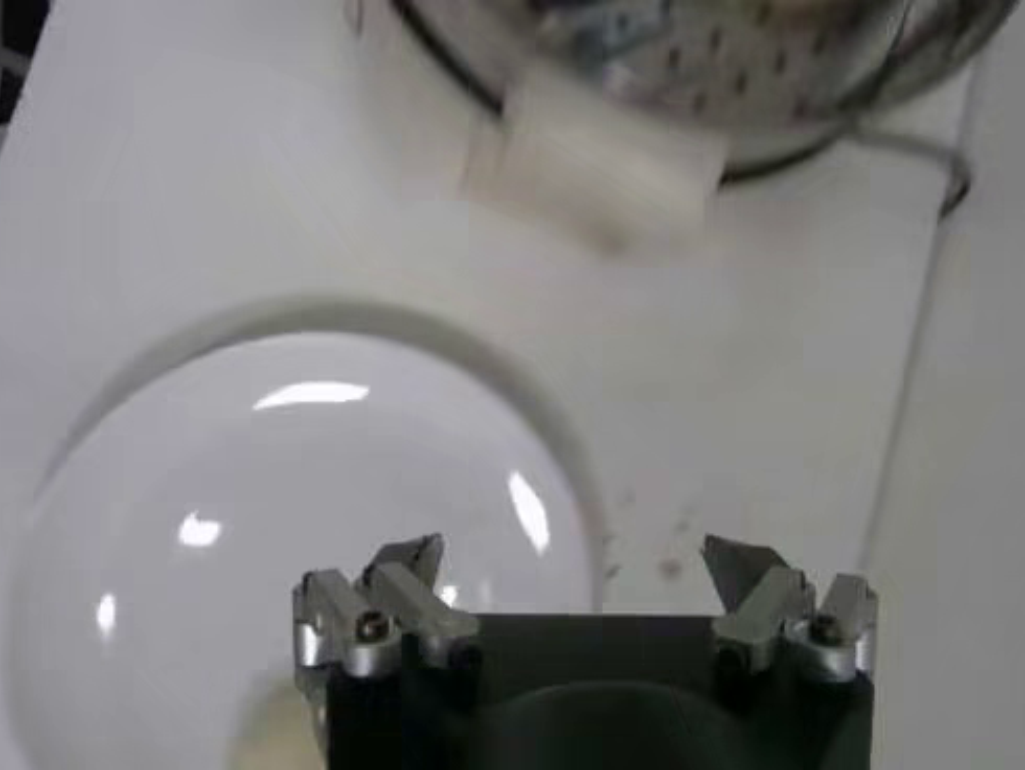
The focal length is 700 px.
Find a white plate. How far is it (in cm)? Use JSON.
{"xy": [319, 444], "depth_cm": 40.1}
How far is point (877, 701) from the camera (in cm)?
45.8
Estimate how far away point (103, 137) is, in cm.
38.0
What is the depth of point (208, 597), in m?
0.39
